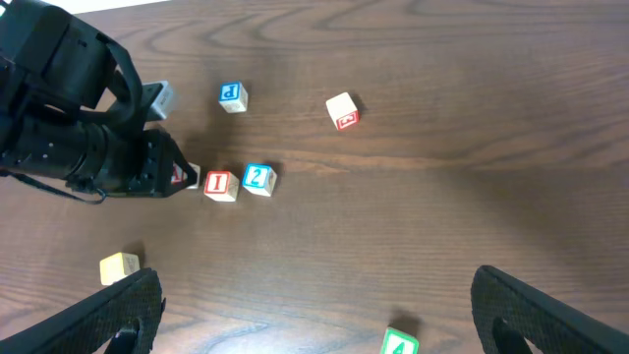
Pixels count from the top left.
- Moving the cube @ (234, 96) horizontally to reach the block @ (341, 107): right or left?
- right
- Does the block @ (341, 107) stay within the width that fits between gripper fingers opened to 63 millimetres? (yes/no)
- yes
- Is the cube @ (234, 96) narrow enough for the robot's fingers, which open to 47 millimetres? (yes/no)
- yes
